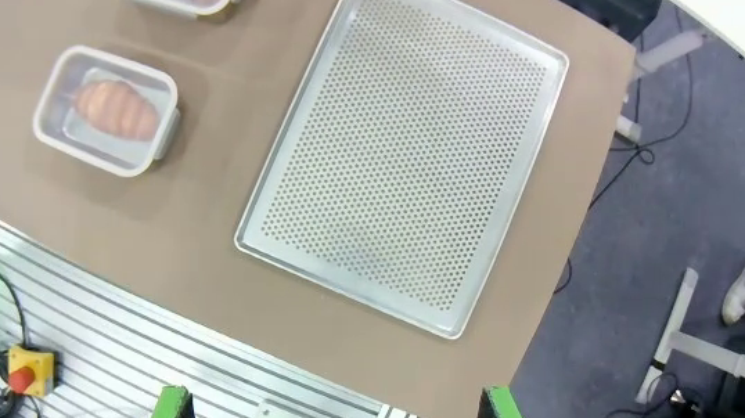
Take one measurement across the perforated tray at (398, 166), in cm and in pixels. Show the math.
Actual span ≈ 30.8 cm
Opposite edges: (294, 101), (519, 198)
Span in the image = √((519 - 294)² + (198 - 101)²) = 245 px
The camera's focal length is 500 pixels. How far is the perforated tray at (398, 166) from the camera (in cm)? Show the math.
Distance from the camera = focal length · actual span / span in the image = 500 · 30.8 / 245 = 62.9 cm
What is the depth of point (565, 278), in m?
1.476
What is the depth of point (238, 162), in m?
0.615
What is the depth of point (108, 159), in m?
0.576
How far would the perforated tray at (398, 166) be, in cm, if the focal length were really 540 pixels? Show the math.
Distance from the camera = focal length · actual span / span in the image = 540 · 30.8 / 245 = 67.9 cm
